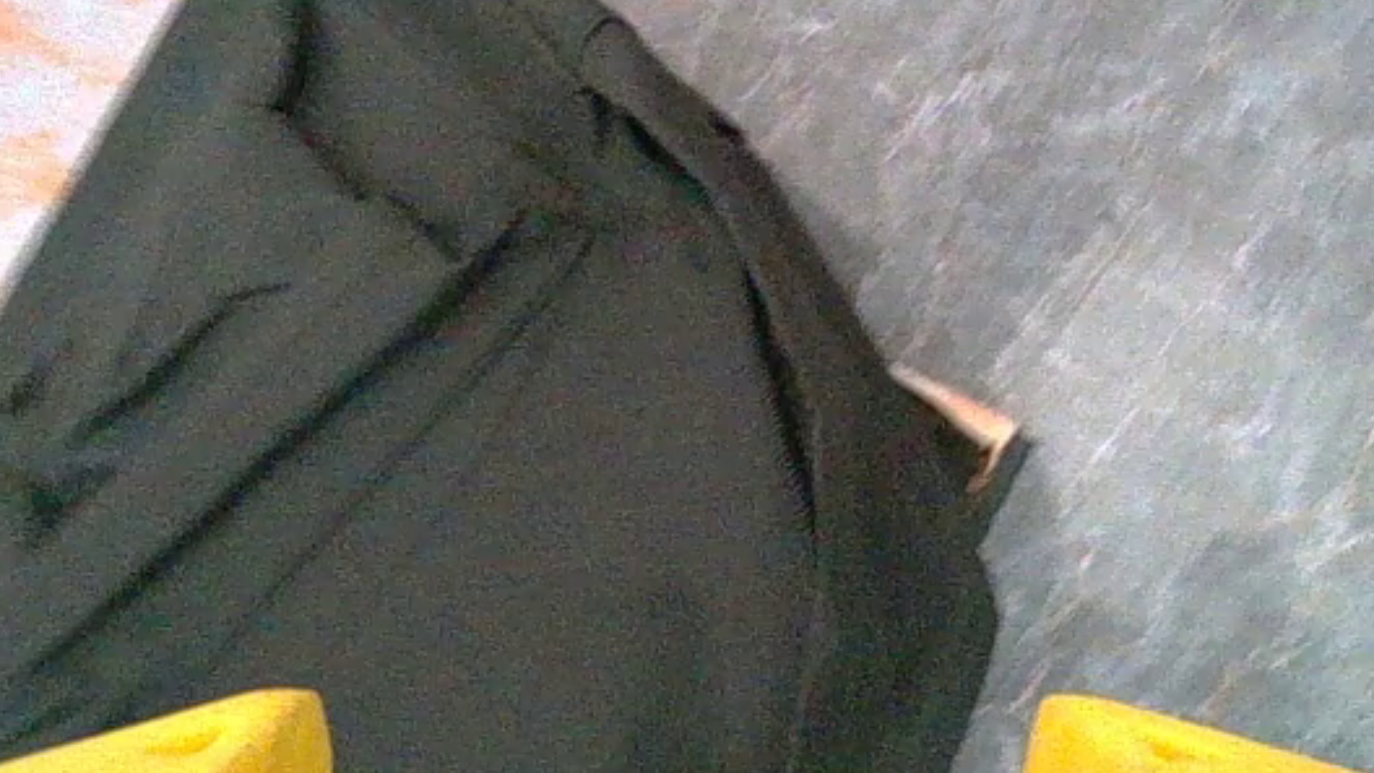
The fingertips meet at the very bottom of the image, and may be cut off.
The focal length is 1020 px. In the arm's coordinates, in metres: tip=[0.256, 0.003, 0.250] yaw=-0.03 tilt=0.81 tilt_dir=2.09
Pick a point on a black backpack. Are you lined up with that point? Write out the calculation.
Black backpack: pixel (425, 381)
Spot straight below the gripper: (1068, 624)
Offset right in the picture: about -0.181 m
Offset up in the picture: about 0.076 m
Picture right, in the arm's axes = (cos(yaw), sin(yaw)) = (cos(-0.03), sin(-0.03)) = (1.000, -0.030)
Picture up, in the arm's axes = (-sin(yaw), cos(yaw)) = (0.030, 1.000)
Move = offset right * picture right + offset up * picture up = -0.181 * (1.000, -0.030) + 0.076 * (0.030, 1.000) = (-0.179, 0.081) m
New position = tip + move = (0.256, 0.003) + (-0.179, 0.081) = (0.077, 0.084) m
Length of the move = sqrt((-0.179)^2 + 0.081^2) = 0.196 m
Lined up (within 0.02 m)? 0.196 >= 0.02, so no
